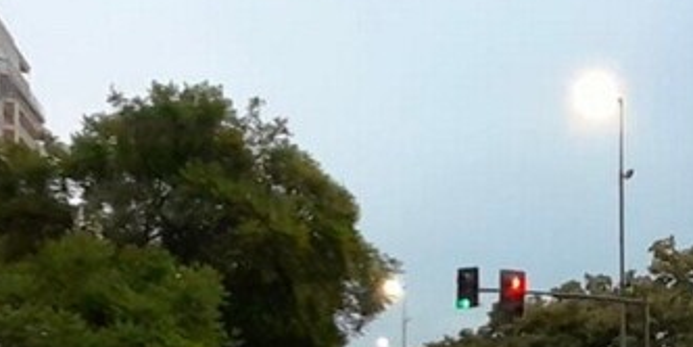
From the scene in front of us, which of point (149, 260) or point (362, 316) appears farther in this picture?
point (362, 316)

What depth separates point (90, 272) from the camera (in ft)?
103

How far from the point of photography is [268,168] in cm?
3747

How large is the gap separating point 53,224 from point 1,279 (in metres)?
6.46

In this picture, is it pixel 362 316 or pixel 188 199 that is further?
pixel 362 316

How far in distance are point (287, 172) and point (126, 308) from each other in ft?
27.8

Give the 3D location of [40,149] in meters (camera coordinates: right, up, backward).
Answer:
(-8.18, 0.62, -40.46)

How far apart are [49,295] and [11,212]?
27.6ft

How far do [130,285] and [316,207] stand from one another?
23.2 feet

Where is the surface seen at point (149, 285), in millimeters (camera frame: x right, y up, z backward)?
(-4121, -2357, -31198)

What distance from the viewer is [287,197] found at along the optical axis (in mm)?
36504

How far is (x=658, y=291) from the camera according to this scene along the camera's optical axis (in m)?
56.3

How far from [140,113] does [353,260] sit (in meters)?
6.45

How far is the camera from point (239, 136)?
121ft

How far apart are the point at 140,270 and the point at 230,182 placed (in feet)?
14.3

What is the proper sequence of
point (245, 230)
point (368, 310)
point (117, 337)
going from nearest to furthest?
point (117, 337), point (245, 230), point (368, 310)

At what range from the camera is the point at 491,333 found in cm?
7315

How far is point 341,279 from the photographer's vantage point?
125ft

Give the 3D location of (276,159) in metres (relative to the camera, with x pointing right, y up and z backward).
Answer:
(-1.75, 0.34, -37.34)

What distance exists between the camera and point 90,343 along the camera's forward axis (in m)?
28.8

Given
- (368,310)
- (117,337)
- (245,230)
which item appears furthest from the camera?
(368,310)

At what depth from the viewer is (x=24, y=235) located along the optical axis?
38793mm
